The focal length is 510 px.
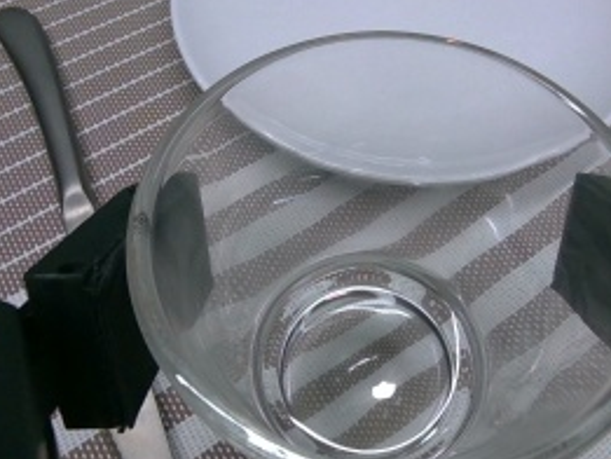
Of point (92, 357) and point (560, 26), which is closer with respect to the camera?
point (92, 357)

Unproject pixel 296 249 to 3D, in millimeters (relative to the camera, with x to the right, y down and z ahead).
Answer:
(-2, 5, 141)

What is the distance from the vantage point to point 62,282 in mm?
73

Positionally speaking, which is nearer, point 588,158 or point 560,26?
point 588,158

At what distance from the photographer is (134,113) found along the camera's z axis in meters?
0.21

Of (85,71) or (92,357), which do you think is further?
(85,71)

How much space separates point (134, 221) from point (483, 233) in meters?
0.08

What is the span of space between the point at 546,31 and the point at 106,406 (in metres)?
0.21

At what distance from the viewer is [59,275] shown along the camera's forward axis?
0.07 metres

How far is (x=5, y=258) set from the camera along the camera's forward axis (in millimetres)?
187

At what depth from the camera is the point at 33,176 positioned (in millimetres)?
201

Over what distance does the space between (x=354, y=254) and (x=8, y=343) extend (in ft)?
0.31

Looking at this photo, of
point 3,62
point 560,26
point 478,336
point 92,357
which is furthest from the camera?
point 3,62

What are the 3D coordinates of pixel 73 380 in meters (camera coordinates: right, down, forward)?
(-0.034, 0.022, 0.079)

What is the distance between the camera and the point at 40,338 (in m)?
0.08

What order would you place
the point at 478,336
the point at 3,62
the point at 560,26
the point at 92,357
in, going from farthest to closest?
1. the point at 3,62
2. the point at 560,26
3. the point at 478,336
4. the point at 92,357

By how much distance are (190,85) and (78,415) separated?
0.529 feet

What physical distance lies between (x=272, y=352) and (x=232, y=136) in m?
0.07

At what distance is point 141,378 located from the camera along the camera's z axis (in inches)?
3.38

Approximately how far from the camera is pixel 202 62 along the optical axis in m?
0.20

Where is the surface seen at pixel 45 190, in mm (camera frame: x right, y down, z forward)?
(-96, -14, 198)

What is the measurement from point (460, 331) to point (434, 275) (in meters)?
0.02

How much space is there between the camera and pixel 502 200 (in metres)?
0.11
